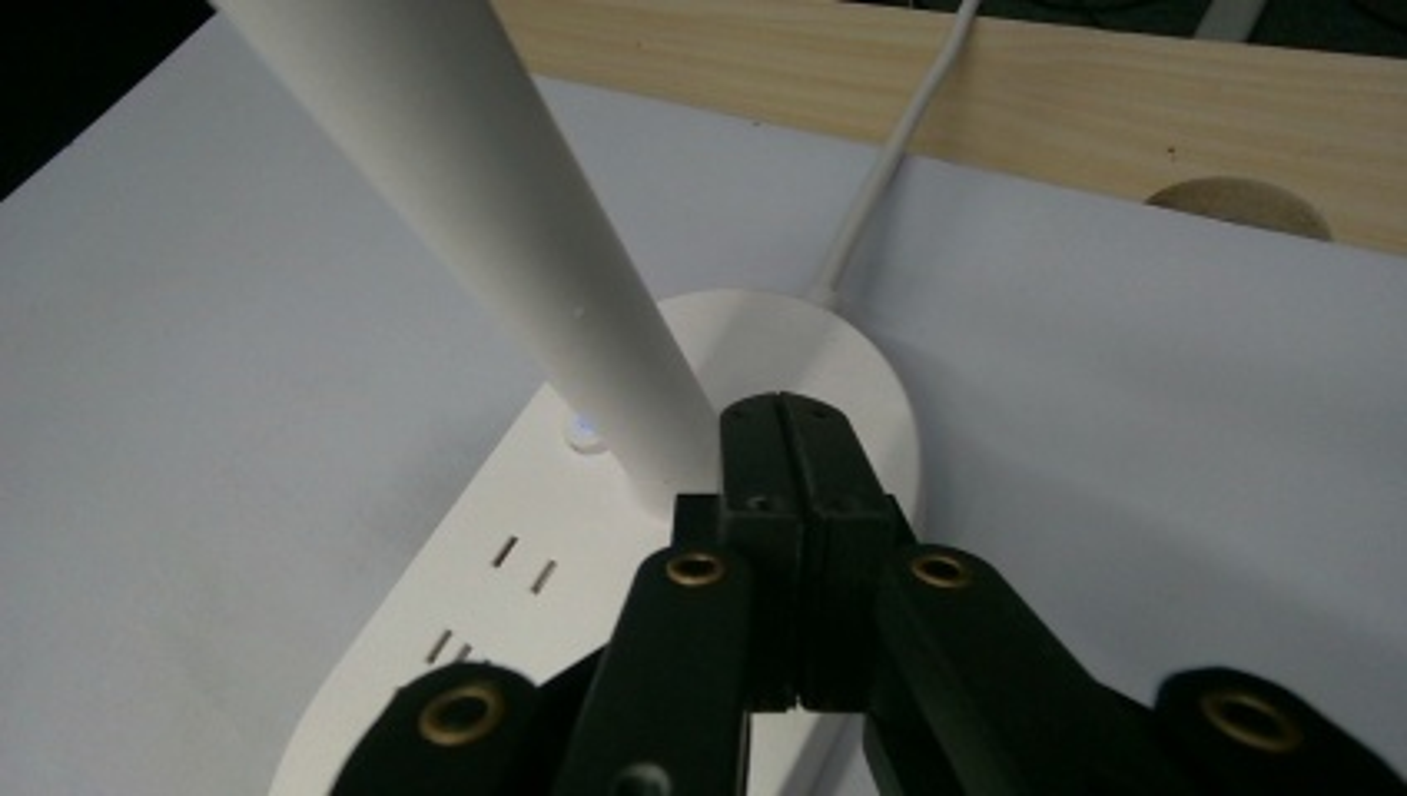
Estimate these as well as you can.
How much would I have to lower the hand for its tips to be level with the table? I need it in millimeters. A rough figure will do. 71 mm
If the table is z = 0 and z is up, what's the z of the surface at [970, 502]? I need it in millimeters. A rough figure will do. 0 mm
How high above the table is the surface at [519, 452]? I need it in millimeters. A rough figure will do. 30 mm
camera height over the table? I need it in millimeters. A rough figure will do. 170 mm
